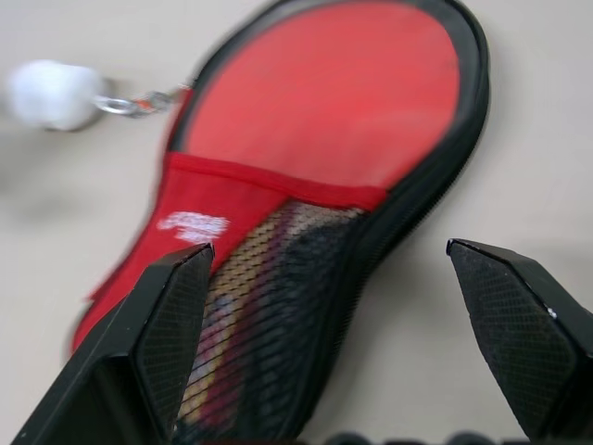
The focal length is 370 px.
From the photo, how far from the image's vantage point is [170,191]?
183 mm

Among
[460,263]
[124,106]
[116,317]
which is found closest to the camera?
[116,317]

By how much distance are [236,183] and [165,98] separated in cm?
14.2

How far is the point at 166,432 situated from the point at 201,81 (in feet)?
0.730

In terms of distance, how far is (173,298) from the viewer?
7.3 centimetres

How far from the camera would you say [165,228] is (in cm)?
17.3

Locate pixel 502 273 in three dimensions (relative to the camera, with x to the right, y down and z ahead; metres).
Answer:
(0.046, 0.012, 0.078)

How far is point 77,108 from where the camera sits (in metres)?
0.264

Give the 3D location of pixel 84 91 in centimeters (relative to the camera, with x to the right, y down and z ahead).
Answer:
(-15.5, -9.6, 26.6)

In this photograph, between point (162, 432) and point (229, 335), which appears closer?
point (162, 432)

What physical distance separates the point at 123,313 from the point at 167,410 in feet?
0.068

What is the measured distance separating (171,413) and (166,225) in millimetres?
115

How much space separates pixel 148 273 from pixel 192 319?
0.017m

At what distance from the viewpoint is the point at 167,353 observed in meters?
0.069

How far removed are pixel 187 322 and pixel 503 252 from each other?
0.247ft

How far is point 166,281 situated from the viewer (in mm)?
73

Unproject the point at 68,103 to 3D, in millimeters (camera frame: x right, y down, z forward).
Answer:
(-165, -86, 263)

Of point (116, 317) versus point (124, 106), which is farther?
point (124, 106)

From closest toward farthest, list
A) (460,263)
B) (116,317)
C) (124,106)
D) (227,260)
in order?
(116,317) < (460,263) < (227,260) < (124,106)

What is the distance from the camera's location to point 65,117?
26.4 cm

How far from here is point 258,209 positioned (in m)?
0.157

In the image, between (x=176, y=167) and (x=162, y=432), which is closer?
(x=162, y=432)

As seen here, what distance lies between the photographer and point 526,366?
0.069m
